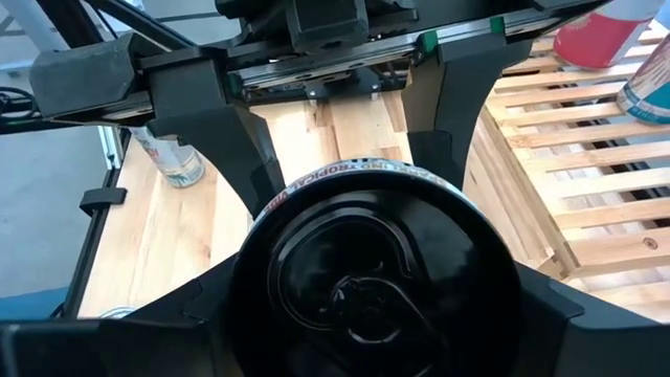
Tell me how much more distant the point at column 641, row 283 is than the point at column 317, row 333. A rough figure will do. Approximately 31 centimeters
Say how much deeper the point at column 191, row 179 sits than the point at column 174, row 74. A rough figure will do. Approximately 38 centimeters
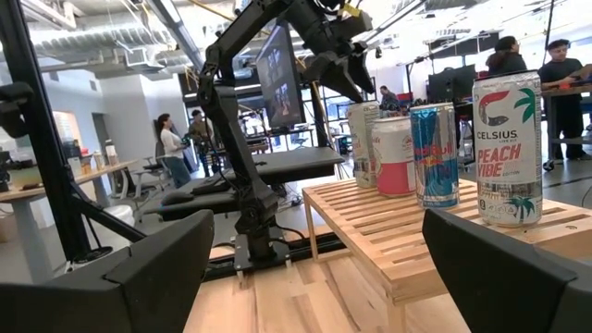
Tell me how much more distant the point at column 235, row 159 is than the point at column 559, row 269. A rough figure will do. Approximately 57 centimeters
Say how much deeper the point at column 377, row 69 sits than the point at column 428, row 219. A rough figure will do. Approximately 502 centimeters
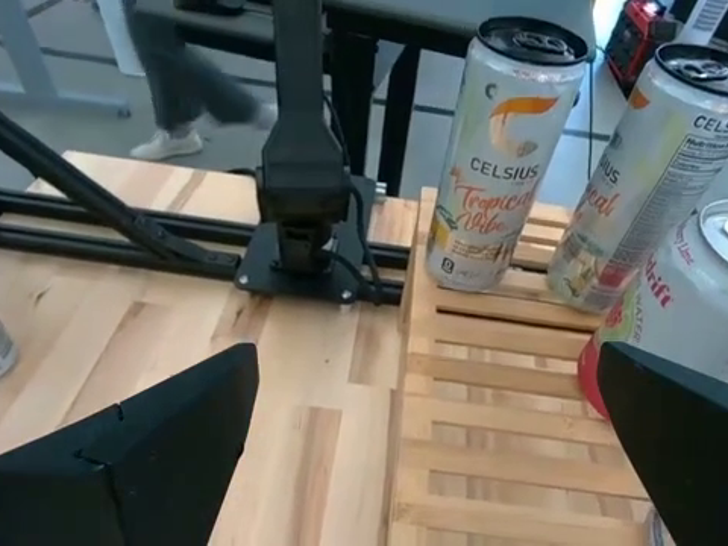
Tell me how much more distant the point at column 431, row 128 is than the point at column 457, row 414. A rough figure will do. Approximately 217 centimeters
Say how much deeper the point at column 633, row 440 sits than the point at column 147, row 493. A rough figure will do. Approximately 2 centimeters
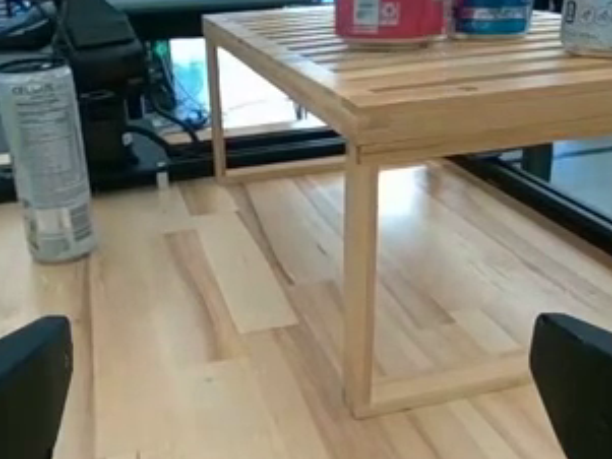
Tell me how much more distant the point at column 131, row 68 is than the point at column 478, row 275. A rough figure will do. Approximately 14 centimeters
Say how much deeper the point at column 598, row 242 sits than the point at column 497, row 139. A rough figure will do. Approximately 23 centimeters
